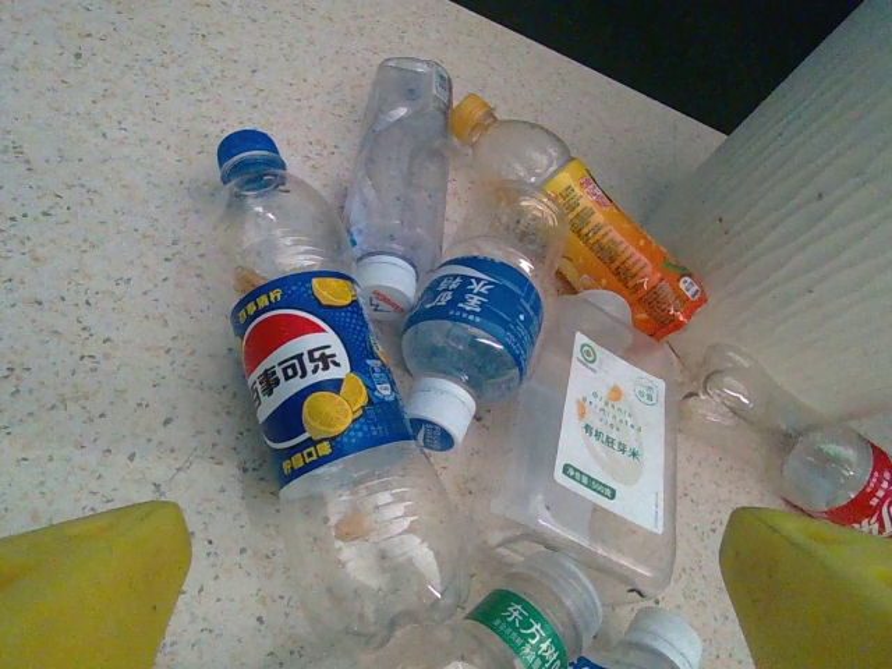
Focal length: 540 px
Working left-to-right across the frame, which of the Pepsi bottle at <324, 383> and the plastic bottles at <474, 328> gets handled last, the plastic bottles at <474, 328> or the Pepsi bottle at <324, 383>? the plastic bottles
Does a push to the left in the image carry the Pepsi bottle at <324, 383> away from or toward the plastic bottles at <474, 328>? away from
